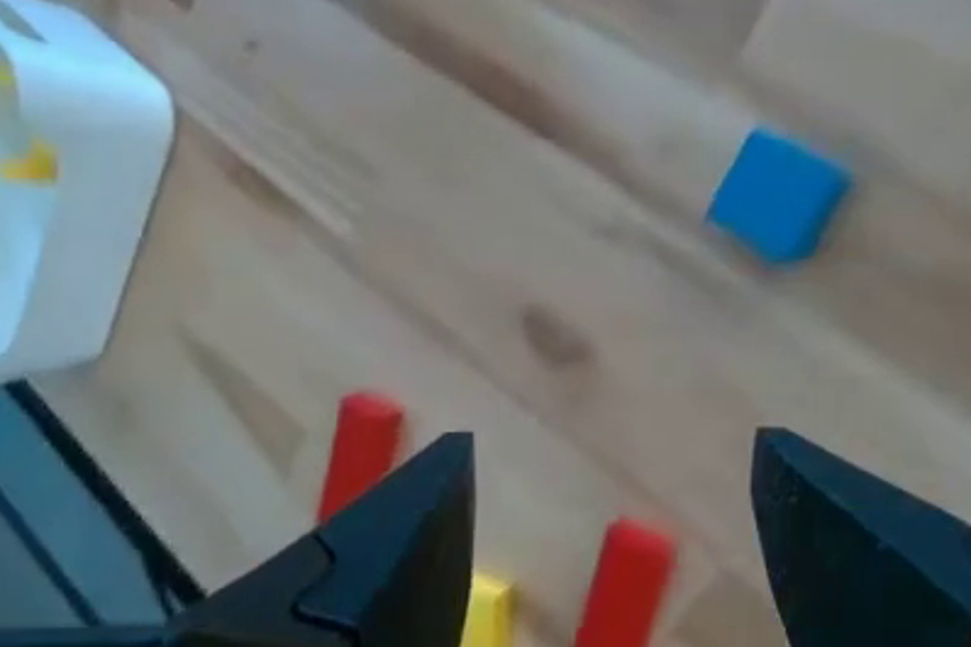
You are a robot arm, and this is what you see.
Which way, leftward or rightward in the camera's view, must the red block at pixel (637, 548) be slid to knock into the blue block at pixel (784, 186)?
=> rightward
Right or left: which direction should I push the blue block at pixel (784, 186) to widen its gap from the photo's centre line?
=> right
